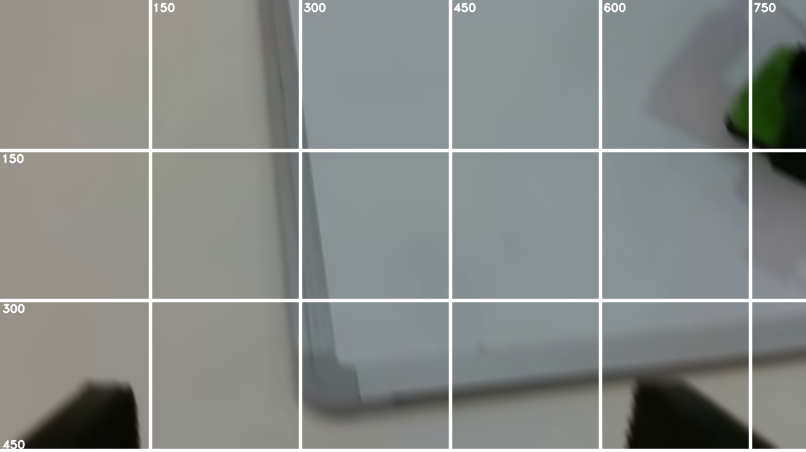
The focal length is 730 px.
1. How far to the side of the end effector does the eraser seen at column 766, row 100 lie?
right by 224 mm
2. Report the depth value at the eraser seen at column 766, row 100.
~399 mm
